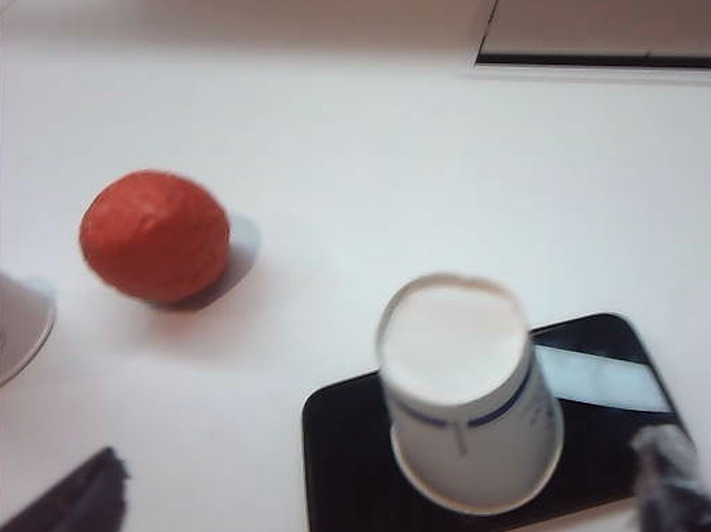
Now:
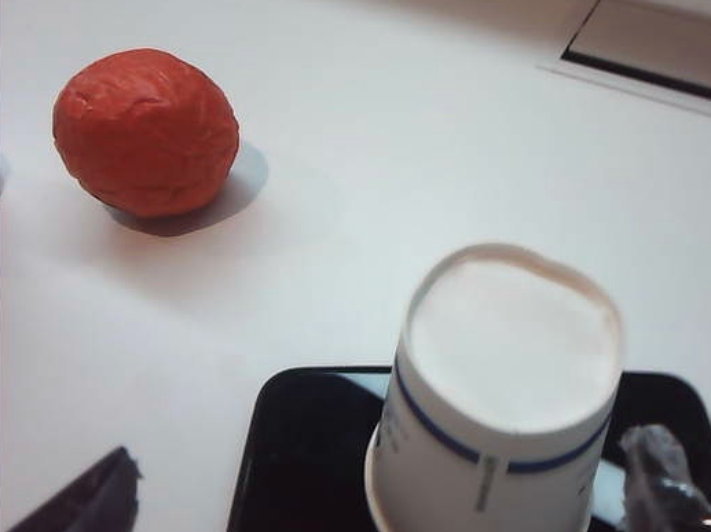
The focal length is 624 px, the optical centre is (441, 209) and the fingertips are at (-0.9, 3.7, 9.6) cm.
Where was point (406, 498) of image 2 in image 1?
[419, 457]
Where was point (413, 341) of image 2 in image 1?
[385, 360]
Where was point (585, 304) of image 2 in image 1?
[496, 301]
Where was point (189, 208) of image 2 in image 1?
[207, 284]
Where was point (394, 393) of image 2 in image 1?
[386, 395]
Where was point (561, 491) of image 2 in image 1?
[514, 428]
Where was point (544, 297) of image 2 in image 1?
[468, 304]
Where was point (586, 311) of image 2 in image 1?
[498, 306]
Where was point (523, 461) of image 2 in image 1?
[475, 418]
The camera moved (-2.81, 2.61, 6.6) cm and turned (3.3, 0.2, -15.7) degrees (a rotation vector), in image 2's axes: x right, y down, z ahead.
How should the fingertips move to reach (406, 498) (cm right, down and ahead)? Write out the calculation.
Same point in image 1: (419, 457)
Lens distortion: small
Corrected for the turn = (419, 457) rotated by (-3.3, -0.2, 15.7) degrees = (343, 483)
Shift in x = 343 - 406 = -63 px
Pixels from centre = 343 - 441 = -98 px
Depth = (focal length * move right - pixels from centre * move ahead) / shift = (624 * (-2.81) - (-98) * 6.6) / (-63) = (-1753.44 - (-646.8)) / (-63) = -1106.64 / (-63) = 17.6 cm
Right of the camera = (x - centre x) * depth / focal length = (406 - 441) * 17.6 / 624 = -1.0 cm
Down from the camera = (y - centre y) * depth / focal length = (498 - 209) * 17.6 / 624 = 8.2 cm
From the fingertips = (right, down, depth) - fingertips = (-1.0, 8.2, 17.6) - (-0.9, 3.7, 9.6) = (-0.1, 4.5, 8.0) cm
Between the fingers? no
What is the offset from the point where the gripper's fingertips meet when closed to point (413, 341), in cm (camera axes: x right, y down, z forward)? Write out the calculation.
Same point in image 1: (385, 360)
Lens distortion: small
Corrected for the turn = (385, 360) rotated by (-3.3, -0.2, 15.7) degrees = (338, 377)
Shift in x = 338 - 413 = -75 px
Pixels from centre = 338 - 441 = -103 px
Depth = (focal length * move right - pixels from centre * move ahead) / shift = (624 * (-2.81) - (-103) * 6.6) / (-75) = (-1753.44 - (-679.8)) / (-75) = -1073.64 / (-75) = 14.3 cm
Right of the camera = (x - centre x) * depth / focal length = (413 - 441) * 14.3 / 624 = -0.6 cm
Down from the camera = (y - centre y) * depth / focal length = (341 - 209) * 14.3 / 624 = 3.0 cm
From the fingertips = (right, down, depth) - fingertips = (-0.6, 3.0, 14.3) - (-0.9, 3.7, 9.6) = (0.3, -0.7, 4.7) cm
Between the fingers? no
